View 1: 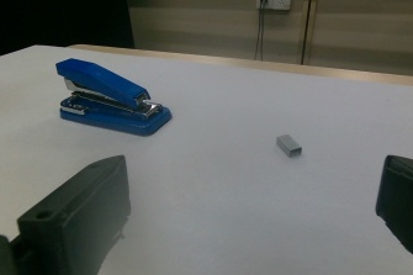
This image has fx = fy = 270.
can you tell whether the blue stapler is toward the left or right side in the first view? left
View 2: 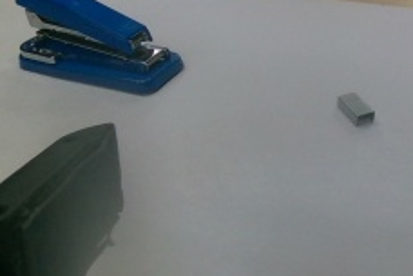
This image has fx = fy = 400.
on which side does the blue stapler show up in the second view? left
